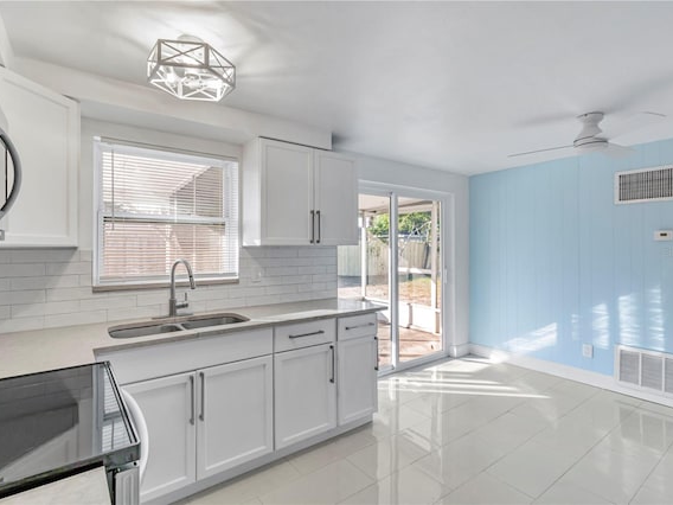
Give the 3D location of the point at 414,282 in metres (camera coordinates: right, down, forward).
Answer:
(0.94, 0.37, 4.47)

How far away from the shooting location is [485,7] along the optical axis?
5.01ft

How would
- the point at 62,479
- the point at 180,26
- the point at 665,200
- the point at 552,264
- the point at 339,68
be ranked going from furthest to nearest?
the point at 552,264
the point at 665,200
the point at 339,68
the point at 180,26
the point at 62,479

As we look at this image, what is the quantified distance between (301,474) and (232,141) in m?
2.39

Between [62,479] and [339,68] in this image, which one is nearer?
[62,479]

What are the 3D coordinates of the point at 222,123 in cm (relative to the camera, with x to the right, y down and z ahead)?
(-80, -89, 252)

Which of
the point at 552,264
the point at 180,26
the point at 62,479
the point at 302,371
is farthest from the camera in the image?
the point at 552,264

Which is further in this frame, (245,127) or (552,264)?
(552,264)

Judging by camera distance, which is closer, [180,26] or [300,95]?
[180,26]

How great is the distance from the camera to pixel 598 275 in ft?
12.2

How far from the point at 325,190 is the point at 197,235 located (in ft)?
3.52

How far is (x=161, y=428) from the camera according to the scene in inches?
74.9

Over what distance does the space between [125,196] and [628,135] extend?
409 centimetres

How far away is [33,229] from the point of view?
1.72 meters

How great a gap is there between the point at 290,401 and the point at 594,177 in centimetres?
363

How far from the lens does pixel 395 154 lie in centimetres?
382

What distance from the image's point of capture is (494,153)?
3.79 m

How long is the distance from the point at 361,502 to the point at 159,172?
2.49 meters

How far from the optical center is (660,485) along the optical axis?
7.31 feet

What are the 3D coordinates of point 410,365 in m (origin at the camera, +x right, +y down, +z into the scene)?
(0.86, 1.32, 4.28)

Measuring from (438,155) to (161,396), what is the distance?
3.32 m

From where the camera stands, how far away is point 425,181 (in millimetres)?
4382

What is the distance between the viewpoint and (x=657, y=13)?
158 centimetres
